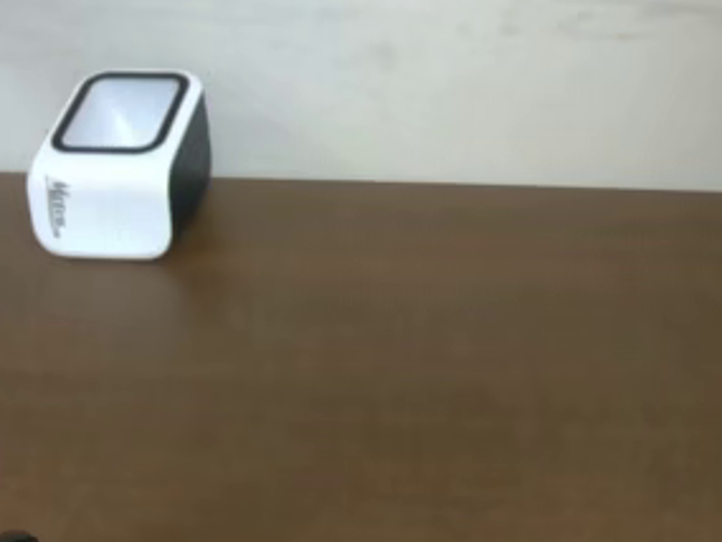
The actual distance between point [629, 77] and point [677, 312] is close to 0.200 m.
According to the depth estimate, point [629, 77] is 0.572 m from the camera.
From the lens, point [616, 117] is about 0.588 m away.
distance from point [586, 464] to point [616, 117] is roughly 0.321 m
